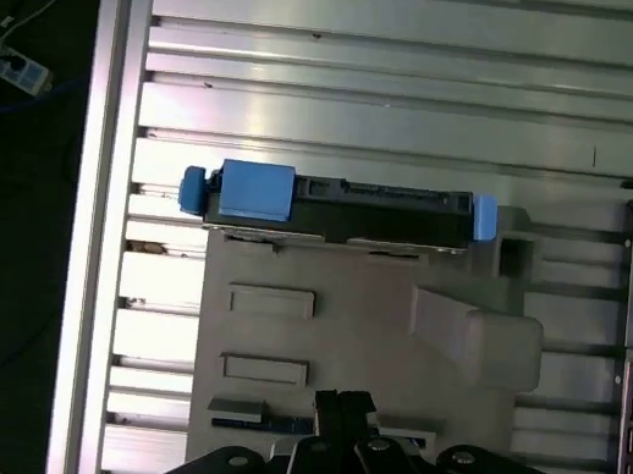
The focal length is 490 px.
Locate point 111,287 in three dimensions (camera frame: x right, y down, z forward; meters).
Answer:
(-0.142, 0.035, 0.333)

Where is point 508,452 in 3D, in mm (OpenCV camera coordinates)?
(130, 146, 330)

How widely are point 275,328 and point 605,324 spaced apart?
0.23 metres

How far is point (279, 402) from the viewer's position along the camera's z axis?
0.33m

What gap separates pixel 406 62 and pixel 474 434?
10.19 inches

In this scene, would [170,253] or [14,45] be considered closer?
[170,253]

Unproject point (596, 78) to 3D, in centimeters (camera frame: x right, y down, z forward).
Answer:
(19.8, -11.2, 34.1)

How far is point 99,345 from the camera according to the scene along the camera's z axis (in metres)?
0.33

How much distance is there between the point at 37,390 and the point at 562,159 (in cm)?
123.5

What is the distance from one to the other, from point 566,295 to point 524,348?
0.17m

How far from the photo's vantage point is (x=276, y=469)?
0.366 feet

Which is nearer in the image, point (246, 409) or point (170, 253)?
point (246, 409)

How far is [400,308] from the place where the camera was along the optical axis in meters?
0.33

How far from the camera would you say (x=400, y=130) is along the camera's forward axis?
338mm

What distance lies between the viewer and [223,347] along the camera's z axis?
0.33 meters

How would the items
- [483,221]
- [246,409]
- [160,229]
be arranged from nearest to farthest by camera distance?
[483,221], [246,409], [160,229]

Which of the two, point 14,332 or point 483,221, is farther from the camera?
point 14,332

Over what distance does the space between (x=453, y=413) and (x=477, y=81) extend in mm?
230

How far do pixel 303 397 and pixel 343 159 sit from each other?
0.16 meters

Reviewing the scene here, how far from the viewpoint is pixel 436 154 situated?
33.8 cm

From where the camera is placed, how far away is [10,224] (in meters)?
1.14

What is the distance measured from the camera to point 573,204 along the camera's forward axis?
13.34 inches

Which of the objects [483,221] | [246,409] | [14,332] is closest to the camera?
[483,221]
